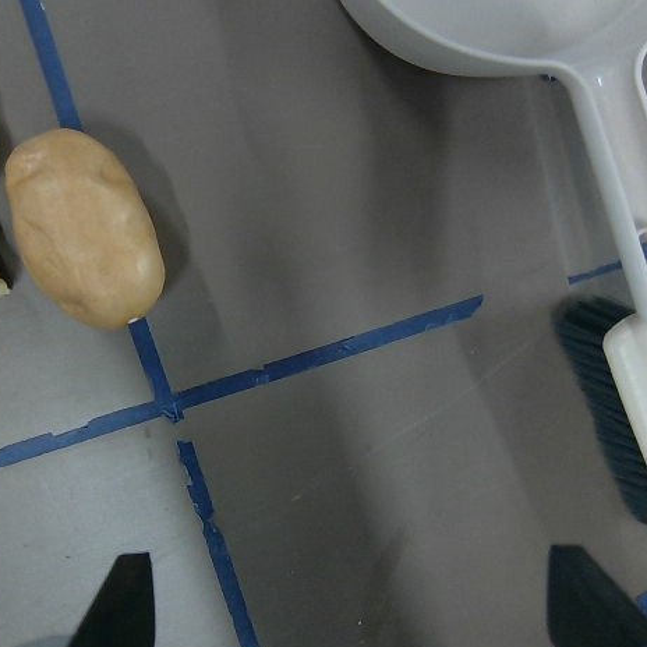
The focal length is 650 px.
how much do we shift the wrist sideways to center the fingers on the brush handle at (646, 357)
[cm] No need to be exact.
Something like 16 cm to the right.
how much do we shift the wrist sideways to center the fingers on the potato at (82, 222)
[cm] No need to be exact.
Something like 10 cm to the left.
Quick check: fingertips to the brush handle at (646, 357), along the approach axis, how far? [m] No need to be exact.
0.16 m from the fingertips.
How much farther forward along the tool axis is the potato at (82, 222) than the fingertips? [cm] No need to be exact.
13 cm in the pointing direction.
